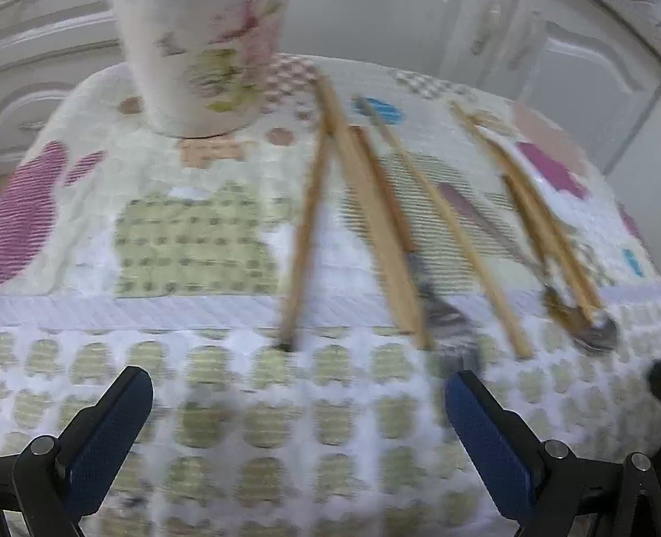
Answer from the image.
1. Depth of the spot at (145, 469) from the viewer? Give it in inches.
4.0 in from the camera.
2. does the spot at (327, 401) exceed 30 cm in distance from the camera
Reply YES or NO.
NO
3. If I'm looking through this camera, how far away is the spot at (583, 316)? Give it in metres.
About 0.188 m from the camera.
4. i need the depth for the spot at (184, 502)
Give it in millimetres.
The camera is 97 mm from the spot at (184, 502).
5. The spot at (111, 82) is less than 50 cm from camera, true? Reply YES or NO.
YES
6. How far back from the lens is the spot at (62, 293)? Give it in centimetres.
Approximately 13.1 cm.
